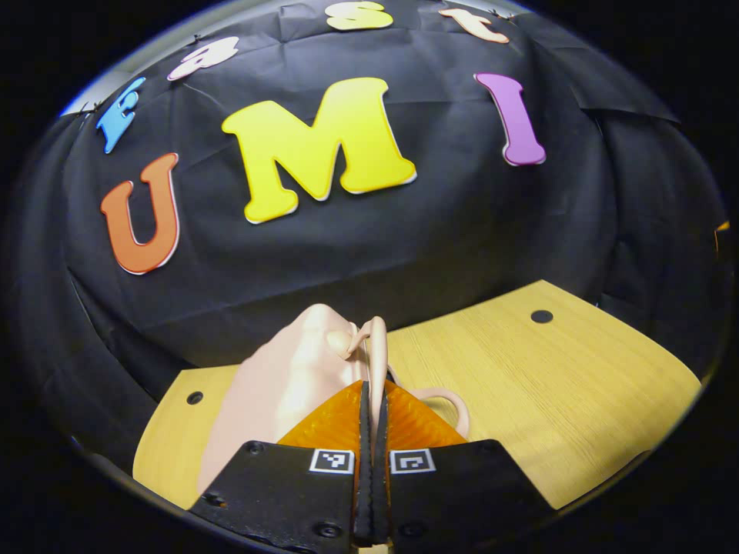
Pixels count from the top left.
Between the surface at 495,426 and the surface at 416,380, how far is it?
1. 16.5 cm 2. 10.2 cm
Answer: 1.
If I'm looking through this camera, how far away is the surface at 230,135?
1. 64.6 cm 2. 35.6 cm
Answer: 2.
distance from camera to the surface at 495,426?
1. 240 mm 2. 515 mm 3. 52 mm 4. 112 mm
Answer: 1.
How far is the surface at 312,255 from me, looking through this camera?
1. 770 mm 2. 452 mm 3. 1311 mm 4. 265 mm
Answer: 2.
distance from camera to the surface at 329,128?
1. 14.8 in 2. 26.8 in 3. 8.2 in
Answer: 1.
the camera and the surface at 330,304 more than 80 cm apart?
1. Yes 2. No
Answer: 2.
